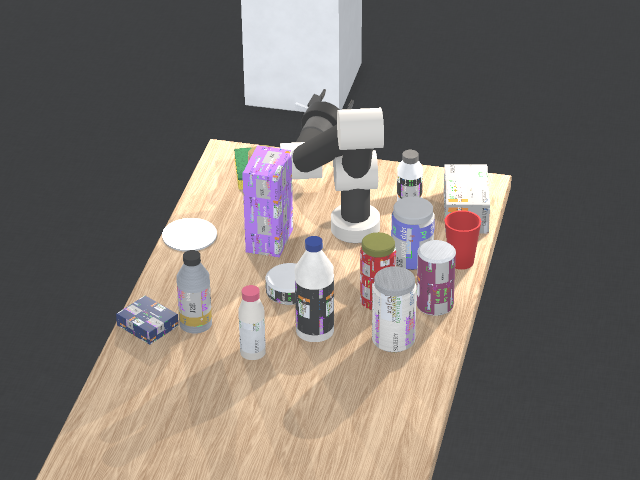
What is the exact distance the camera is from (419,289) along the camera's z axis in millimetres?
3337

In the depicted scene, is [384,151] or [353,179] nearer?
[353,179]

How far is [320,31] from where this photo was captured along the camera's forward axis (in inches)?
199.30

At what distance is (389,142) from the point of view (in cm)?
510.3

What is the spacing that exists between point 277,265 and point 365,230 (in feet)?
0.642

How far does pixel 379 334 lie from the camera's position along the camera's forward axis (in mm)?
3256

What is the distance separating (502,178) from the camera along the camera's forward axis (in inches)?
145.60

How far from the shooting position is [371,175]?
3456 millimetres

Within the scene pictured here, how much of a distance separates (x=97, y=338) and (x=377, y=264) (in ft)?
4.305

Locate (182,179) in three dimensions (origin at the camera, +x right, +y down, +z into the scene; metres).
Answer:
(-0.357, -0.157, 4.970)

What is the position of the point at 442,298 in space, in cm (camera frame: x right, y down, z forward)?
(21.3, 10.2, 333.0)

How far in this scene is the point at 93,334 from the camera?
445.5 cm

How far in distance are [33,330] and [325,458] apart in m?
1.569

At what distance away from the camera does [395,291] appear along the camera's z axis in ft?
10.476

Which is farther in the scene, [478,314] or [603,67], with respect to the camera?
[603,67]

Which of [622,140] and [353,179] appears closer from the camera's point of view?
[353,179]

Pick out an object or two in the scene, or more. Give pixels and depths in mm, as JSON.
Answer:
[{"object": "bottle", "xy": [314, 293], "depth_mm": 3236}]

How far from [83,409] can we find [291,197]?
0.609 metres
